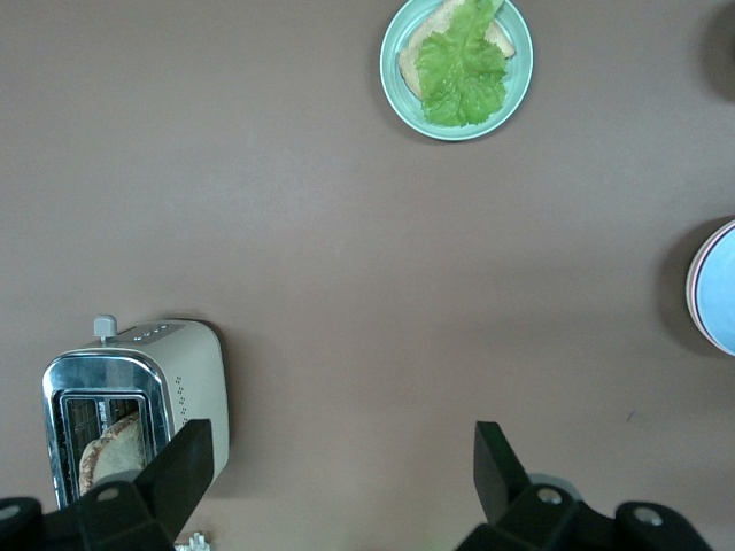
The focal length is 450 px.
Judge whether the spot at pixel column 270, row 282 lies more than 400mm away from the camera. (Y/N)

Y

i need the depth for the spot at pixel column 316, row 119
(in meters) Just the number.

0.617

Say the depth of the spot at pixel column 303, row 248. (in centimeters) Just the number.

64.2

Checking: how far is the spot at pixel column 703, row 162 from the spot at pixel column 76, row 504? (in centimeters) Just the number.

74.3

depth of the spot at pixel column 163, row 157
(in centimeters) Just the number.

63.7

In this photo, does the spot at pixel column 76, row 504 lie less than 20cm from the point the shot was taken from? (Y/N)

Y

